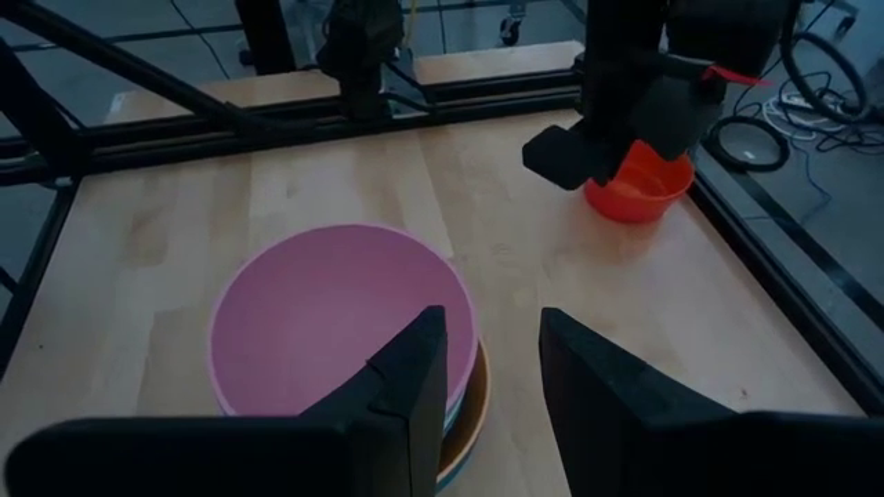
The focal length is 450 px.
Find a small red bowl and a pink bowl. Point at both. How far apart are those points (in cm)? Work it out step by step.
Small red bowl: pixel (652, 180), depth ~ 54.0 cm
Pink bowl: pixel (329, 291), depth ~ 31.4 cm
Gap in the image plane ~ 34.9 cm
Depth gap = 54.0 - 31.4 = 22.6 cm
Straight-line distance = sqrt(gap in the image plane**2 + depth gap**2) = sqrt(34.9**2 + 22.6**2) = 41.6 cm
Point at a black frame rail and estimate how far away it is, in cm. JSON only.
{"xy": [60, 153], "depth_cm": 52.7}
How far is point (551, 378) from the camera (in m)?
0.091
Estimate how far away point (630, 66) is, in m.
0.339
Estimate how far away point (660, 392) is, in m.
0.064
